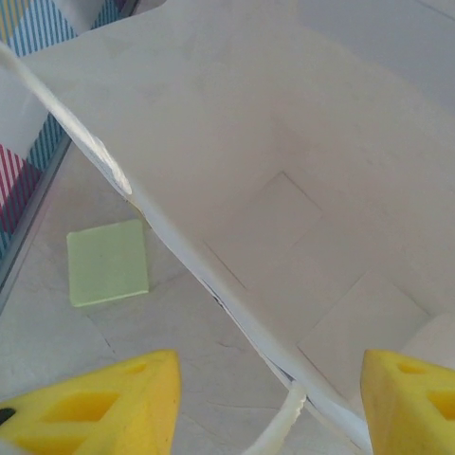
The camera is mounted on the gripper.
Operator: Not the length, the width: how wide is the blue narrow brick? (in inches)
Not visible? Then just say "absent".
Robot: absent
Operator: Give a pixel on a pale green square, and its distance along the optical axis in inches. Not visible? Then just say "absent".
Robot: (108,263), 15.0 in
